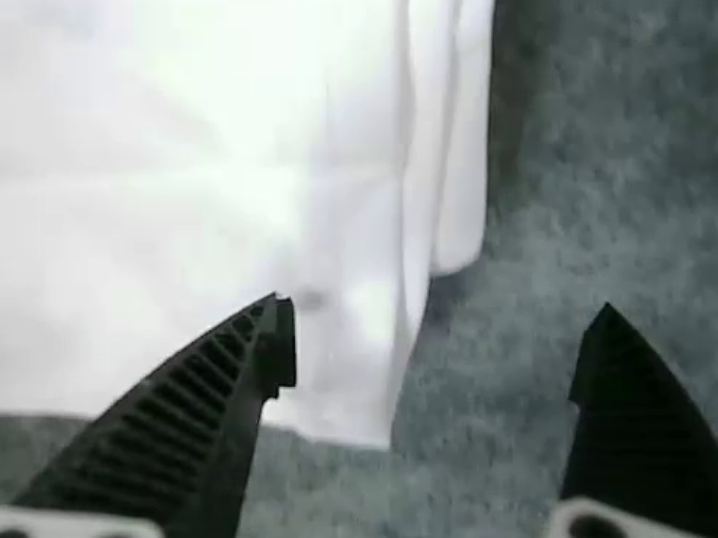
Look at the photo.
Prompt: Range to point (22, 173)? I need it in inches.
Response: 5.7 in

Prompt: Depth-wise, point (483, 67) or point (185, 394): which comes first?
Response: point (185, 394)

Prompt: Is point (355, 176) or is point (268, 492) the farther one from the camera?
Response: point (268, 492)

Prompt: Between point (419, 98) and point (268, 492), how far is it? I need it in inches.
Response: 4.5 in

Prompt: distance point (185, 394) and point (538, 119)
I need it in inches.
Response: 3.4 in

